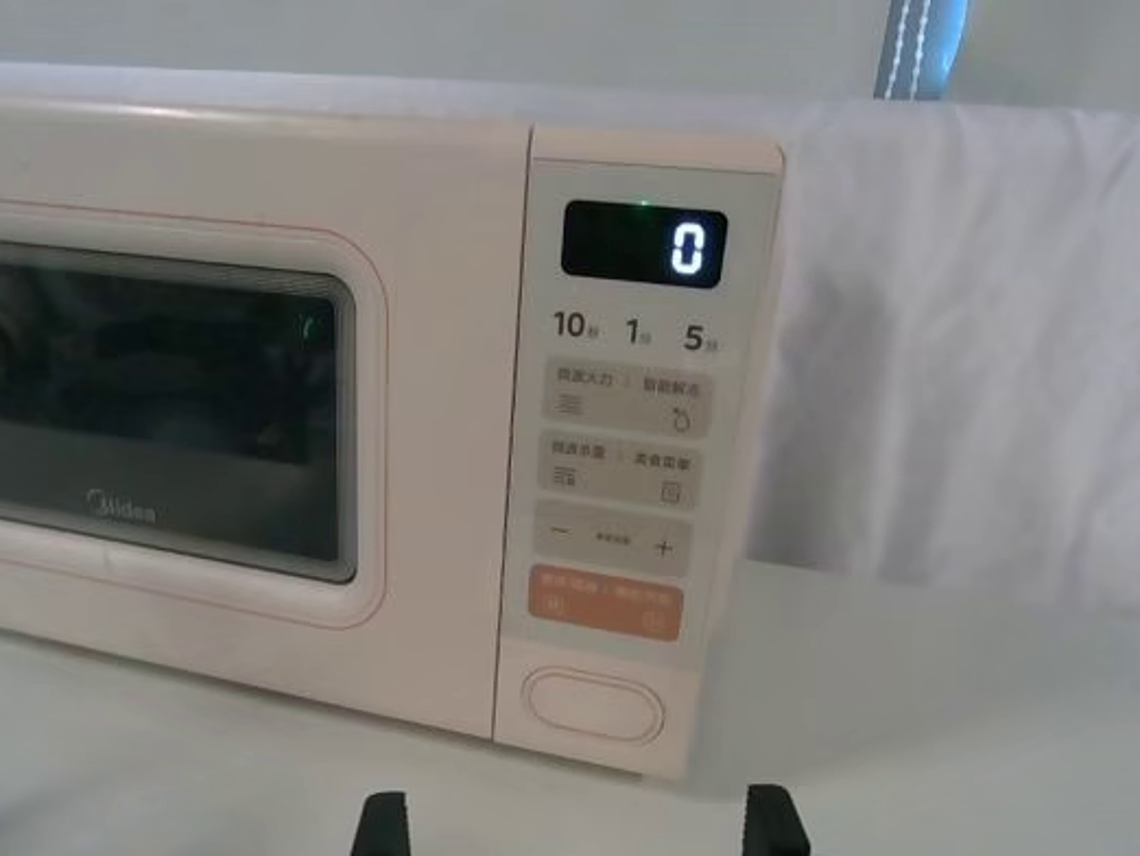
Tip to tip, the display at (636,241) measures about 5 cm.
The Euclidean distance from the display at (636,241) to the button at (573,699) measures 18 cm.
Of the pair the display at (636,241) and the button at (573,699), the one farther out is the button.
